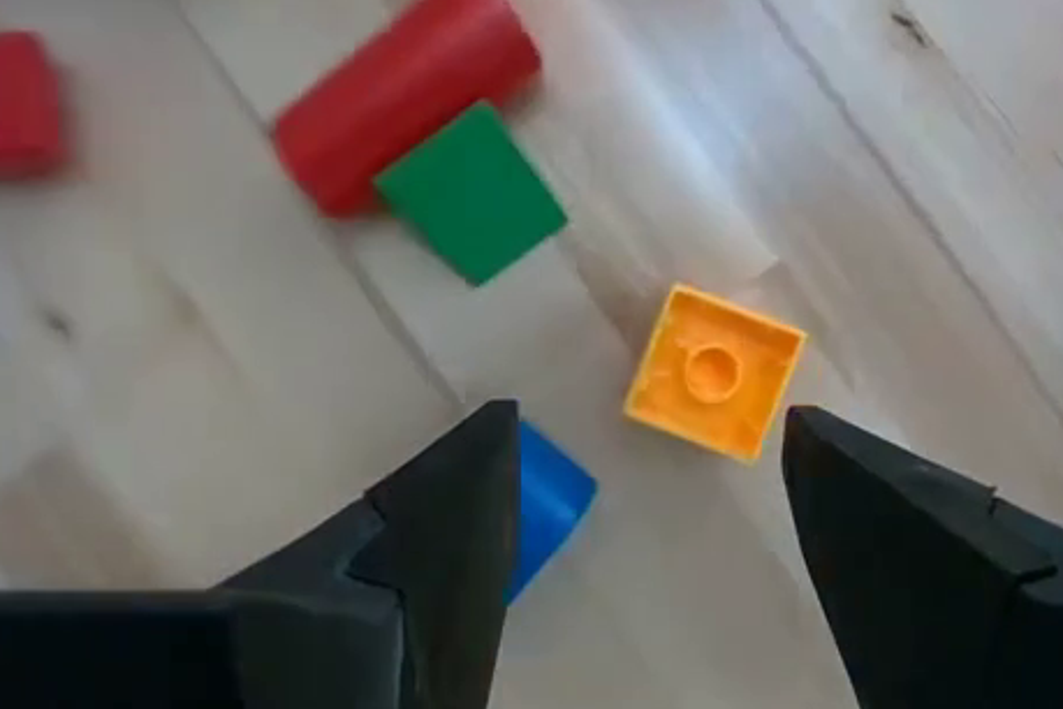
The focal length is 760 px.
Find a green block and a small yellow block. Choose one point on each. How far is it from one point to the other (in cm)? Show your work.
Green block: pixel (466, 188), depth ≈ 17.3 cm
Small yellow block: pixel (723, 351), depth ≈ 16.7 cm
Offset in the image plane ≈ 6.9 cm
Depth offset = 17.3 - 16.7 = 0.6 cm
Distance = √(offset in the image plane² + depth offset²) = √(6.9² + 0.6²) = 6.9 cm
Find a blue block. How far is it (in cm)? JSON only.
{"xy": [559, 487], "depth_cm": 17.5}
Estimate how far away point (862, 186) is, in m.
0.184
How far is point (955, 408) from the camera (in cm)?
18.5
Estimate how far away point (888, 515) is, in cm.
7.5
